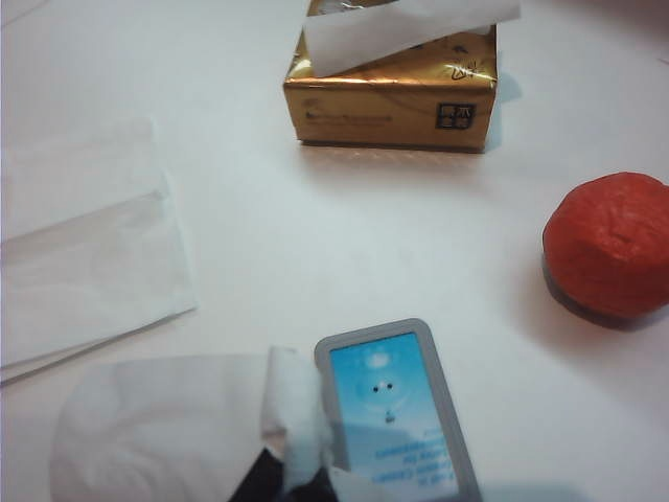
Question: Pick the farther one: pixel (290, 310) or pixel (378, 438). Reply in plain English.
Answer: Pixel (290, 310), it's more distant.

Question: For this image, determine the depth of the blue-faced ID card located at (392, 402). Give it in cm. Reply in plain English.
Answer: That's 24.9 cm.

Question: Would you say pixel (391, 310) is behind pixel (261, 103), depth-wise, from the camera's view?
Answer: nope

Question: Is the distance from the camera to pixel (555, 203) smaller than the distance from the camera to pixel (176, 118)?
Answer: yep

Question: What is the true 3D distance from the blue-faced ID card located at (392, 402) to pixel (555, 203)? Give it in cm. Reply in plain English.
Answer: Just about 16.6 cm.

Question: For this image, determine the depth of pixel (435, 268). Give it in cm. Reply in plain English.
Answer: It's 29.1 cm away.

